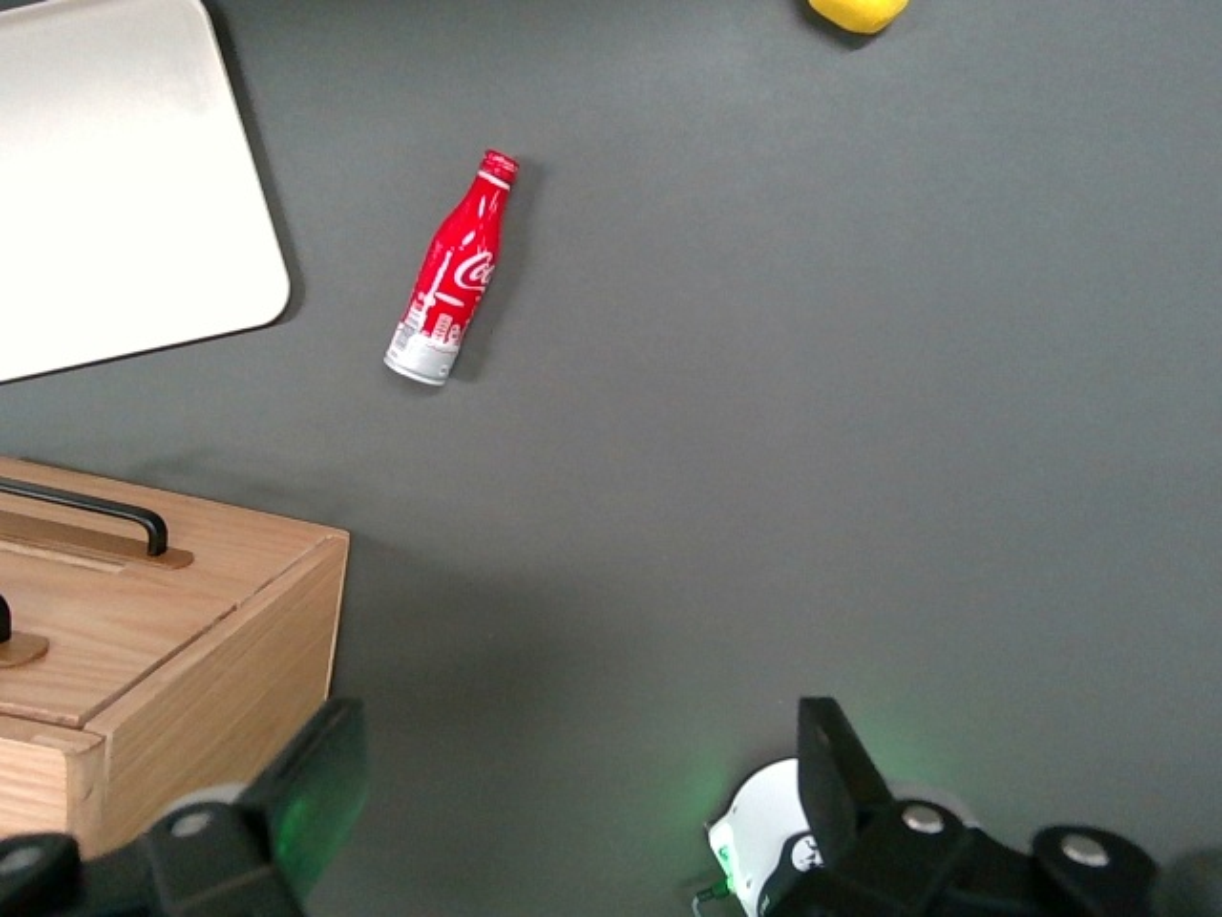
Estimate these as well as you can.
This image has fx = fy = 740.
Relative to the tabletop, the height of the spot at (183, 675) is 252 millimetres.
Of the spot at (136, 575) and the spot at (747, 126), the spot at (136, 575) is higher.
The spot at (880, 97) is 0 millimetres above the tabletop.
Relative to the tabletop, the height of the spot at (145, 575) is 160 millimetres.
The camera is 637 millimetres above the tabletop.
